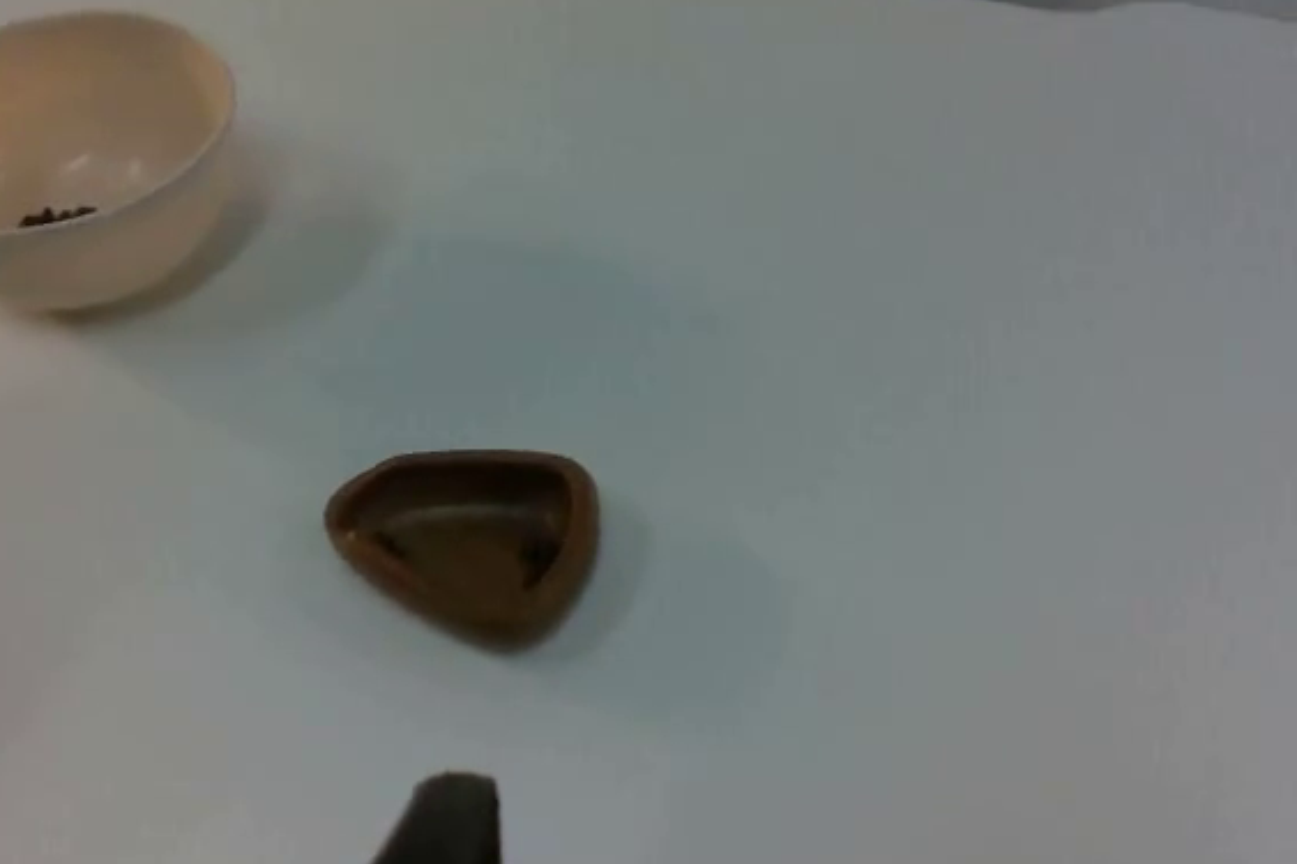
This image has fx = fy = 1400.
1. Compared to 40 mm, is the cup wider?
yep
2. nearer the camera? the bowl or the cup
cup
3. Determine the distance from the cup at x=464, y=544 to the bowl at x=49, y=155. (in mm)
282
